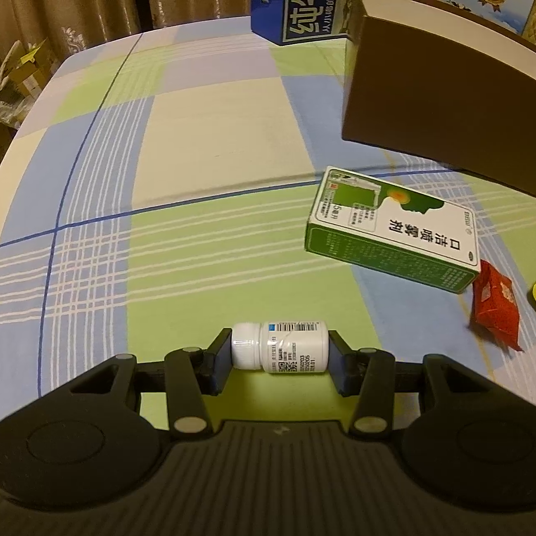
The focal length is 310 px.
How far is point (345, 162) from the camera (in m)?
0.245
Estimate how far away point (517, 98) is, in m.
0.165
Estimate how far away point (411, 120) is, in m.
0.222
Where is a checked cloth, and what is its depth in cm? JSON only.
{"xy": [190, 136], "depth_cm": 25.5}
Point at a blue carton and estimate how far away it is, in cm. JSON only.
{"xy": [300, 20], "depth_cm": 33.8}
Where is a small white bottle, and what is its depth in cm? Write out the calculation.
Position in the image: (279, 348)
Endpoints: (280, 321), (280, 372)
Apparent span = 372 − 321 = 51 px
Real span ≈ 2.5 cm
Distance = focal length × real span ÷ apparent span = 310 × 2.5 ÷ 51 = 15.2 cm
